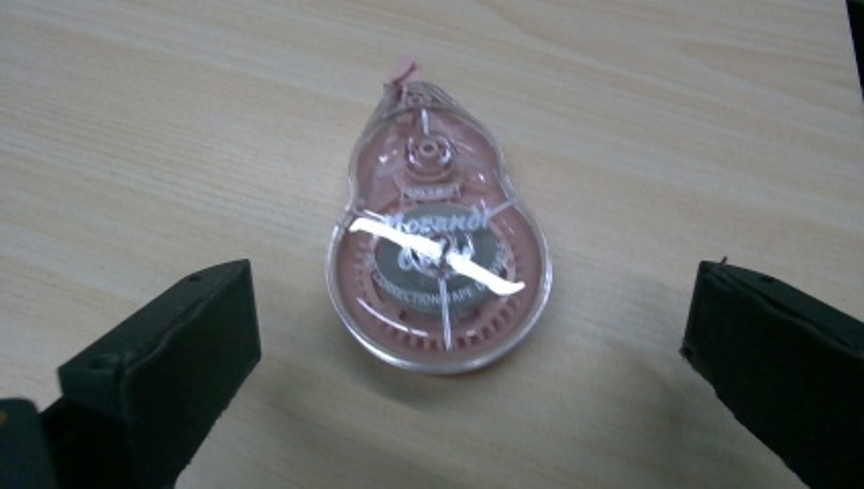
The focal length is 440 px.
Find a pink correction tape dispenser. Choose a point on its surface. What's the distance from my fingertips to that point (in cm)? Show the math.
Where the fingertips would meet: pixel (466, 270), depth ≈ 11.2 cm
Pink correction tape dispenser: pixel (439, 267), depth ≈ 10.4 cm
Forward = object depth - fingertip depth = 10.4 - 11.2 = -0.8 cm
Right of the fingertips ≈ -0.7 cm
Down from the fingertips ≈ -0.1 cm
Total distance = sqrt(forward^2 + right^2 + down^2) = sqrt((-0.8)^2 + (-0.7)^2 + (-0.1)^2) = 1.1 cm
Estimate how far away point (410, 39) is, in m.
0.157
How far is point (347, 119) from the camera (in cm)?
13.9
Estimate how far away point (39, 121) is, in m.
0.139
